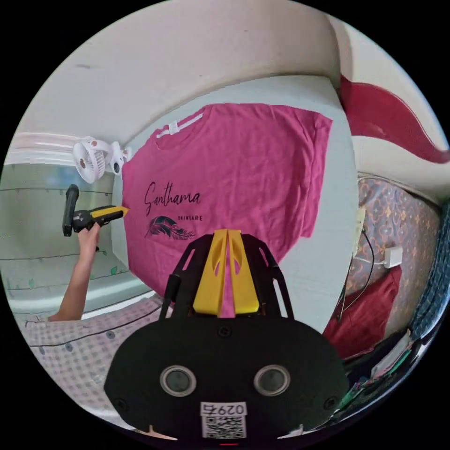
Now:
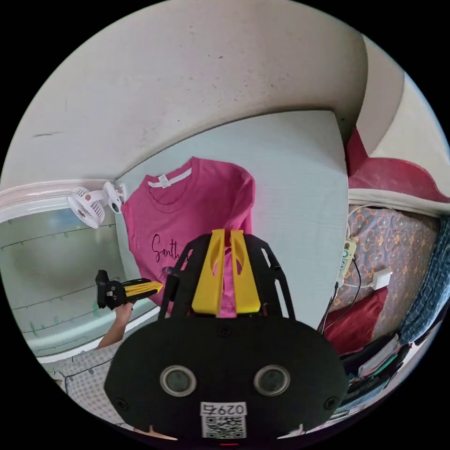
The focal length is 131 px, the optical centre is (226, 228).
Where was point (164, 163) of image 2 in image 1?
[176, 116]
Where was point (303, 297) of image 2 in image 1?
[322, 230]
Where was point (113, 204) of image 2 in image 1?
[115, 163]
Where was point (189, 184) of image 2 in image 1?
[198, 125]
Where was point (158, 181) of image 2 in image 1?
[168, 128]
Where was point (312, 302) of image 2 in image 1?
[335, 238]
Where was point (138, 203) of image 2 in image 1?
[141, 158]
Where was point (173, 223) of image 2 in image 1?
[174, 164]
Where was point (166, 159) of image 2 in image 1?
[179, 113]
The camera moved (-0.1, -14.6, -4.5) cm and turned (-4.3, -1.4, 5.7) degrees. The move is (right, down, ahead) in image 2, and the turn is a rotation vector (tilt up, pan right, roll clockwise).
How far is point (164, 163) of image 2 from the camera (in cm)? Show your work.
Match in image 1: (176, 116)
Lens distortion: too large to triangulate
Depth by eye: about 29.8 cm
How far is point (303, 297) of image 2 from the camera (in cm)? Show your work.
Match in image 1: (322, 230)
Lens distortion: too large to triangulate
Depth by eye: about 19.6 cm
